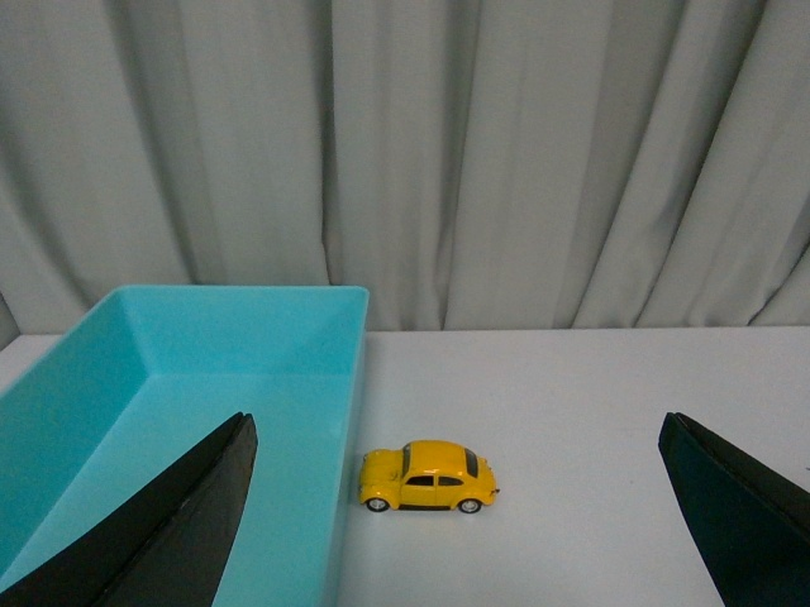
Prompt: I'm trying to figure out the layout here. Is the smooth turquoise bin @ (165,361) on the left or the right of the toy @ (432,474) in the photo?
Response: left

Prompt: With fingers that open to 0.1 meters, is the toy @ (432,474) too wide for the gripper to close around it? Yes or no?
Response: no

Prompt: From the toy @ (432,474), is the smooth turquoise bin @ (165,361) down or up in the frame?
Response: up

